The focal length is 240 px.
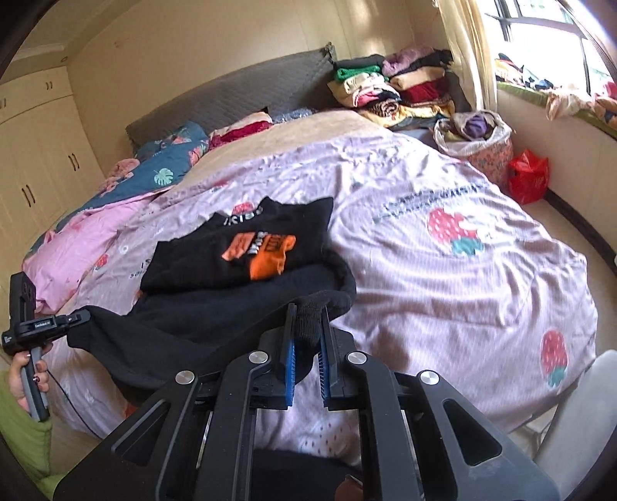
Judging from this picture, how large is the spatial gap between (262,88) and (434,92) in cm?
141.5

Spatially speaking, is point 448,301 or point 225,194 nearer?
point 448,301

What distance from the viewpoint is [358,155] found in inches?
25.54

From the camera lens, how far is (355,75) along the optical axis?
1.321m

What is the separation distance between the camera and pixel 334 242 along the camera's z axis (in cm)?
36.3

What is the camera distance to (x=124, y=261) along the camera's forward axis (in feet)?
1.728

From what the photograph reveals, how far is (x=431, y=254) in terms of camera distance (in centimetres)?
29.7

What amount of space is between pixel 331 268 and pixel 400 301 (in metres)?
0.108

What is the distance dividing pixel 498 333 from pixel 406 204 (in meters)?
0.281

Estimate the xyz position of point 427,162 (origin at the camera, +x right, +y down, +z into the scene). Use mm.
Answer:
(298, -223, 500)

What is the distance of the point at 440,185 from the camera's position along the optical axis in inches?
16.57

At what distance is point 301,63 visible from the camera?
1.586 m

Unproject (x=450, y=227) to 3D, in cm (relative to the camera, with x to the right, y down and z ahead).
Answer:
(22.9, -4.1, 32.5)

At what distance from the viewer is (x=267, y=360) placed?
0.239 ft

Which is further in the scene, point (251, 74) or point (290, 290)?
point (251, 74)

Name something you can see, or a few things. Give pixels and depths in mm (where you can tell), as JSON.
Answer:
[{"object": "strawberry-print bed cover", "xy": [443, 269], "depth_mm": 275}, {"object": "filled basket", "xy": [478, 142], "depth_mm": 994}, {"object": "red bag", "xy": [528, 177]}]

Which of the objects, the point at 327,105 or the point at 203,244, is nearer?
the point at 203,244

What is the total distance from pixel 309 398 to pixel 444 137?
5.086 feet
